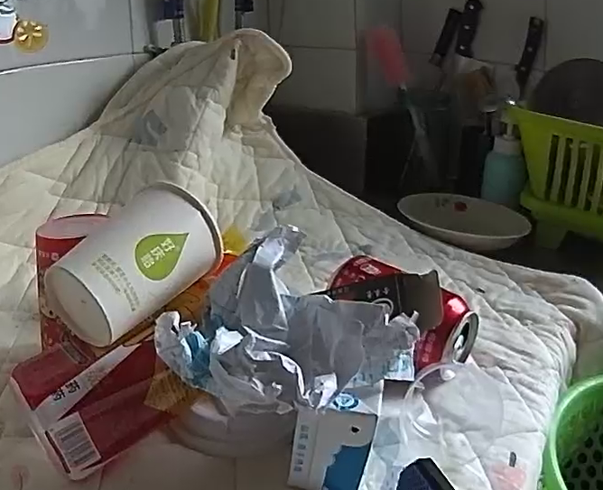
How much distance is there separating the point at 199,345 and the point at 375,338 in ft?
0.30

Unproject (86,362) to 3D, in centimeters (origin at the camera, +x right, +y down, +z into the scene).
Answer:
(-11.4, 6.2, 27.6)

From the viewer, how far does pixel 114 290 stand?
0.880 feet

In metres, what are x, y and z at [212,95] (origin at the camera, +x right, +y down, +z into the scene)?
(-0.093, -0.166, 0.596)

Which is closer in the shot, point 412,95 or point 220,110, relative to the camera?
point 220,110

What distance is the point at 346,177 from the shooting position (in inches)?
35.90

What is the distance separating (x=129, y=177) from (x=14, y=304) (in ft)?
0.61

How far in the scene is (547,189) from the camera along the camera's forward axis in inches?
27.46

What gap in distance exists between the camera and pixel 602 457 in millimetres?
492

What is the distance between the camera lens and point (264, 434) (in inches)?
12.79

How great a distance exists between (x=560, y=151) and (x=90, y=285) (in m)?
0.62

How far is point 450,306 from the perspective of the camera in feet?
1.26

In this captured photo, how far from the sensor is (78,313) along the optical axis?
0.28m

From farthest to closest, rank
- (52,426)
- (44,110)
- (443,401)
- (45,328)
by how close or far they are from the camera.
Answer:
(44,110) → (443,401) → (45,328) → (52,426)

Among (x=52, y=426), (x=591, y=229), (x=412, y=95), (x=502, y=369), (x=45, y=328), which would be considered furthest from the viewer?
(x=412, y=95)

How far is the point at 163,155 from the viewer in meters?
0.58

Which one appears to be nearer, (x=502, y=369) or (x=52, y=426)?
(x=52, y=426)

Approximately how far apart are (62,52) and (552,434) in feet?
2.01

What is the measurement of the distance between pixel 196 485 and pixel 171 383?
6.1cm

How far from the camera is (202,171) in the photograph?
1.985ft

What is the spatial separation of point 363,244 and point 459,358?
0.25m

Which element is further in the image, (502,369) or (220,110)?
(220,110)

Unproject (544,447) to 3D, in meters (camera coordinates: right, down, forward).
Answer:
(0.185, 0.138, 0.362)
